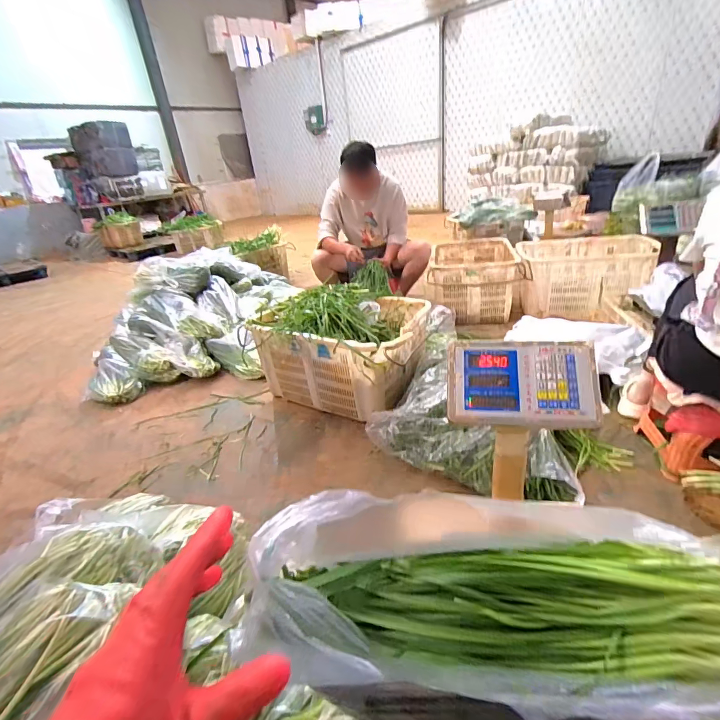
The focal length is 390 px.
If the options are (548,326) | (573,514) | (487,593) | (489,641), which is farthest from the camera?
(548,326)

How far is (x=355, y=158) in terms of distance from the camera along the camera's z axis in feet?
6.42

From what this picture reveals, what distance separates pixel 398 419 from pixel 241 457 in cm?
57.3

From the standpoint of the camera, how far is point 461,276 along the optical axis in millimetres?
1979

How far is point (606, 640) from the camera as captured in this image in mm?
355

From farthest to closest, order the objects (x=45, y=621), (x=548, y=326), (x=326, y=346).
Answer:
(x=548, y=326)
(x=326, y=346)
(x=45, y=621)

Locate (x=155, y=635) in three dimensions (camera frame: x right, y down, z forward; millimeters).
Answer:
(-115, 154, 217)

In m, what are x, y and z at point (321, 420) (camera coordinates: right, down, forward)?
(-0.150, 0.229, 1.493)

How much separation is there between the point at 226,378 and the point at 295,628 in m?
1.71

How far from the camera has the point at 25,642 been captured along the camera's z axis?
1.467ft

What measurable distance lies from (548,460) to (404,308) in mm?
783

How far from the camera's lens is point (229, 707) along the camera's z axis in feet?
0.68

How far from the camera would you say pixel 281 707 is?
1.813 ft

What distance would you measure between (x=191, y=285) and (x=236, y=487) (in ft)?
4.33

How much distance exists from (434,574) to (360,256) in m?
1.81

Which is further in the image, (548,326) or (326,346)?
(548,326)

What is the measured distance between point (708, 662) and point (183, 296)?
2.17 meters

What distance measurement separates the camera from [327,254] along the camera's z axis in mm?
2146

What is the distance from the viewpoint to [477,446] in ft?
3.56

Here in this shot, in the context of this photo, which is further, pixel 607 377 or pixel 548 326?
pixel 548 326

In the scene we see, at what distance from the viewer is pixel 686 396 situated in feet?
3.24

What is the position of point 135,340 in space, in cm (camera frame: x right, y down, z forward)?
(-116.8, -10.1, 201.8)

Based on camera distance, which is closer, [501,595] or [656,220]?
[501,595]
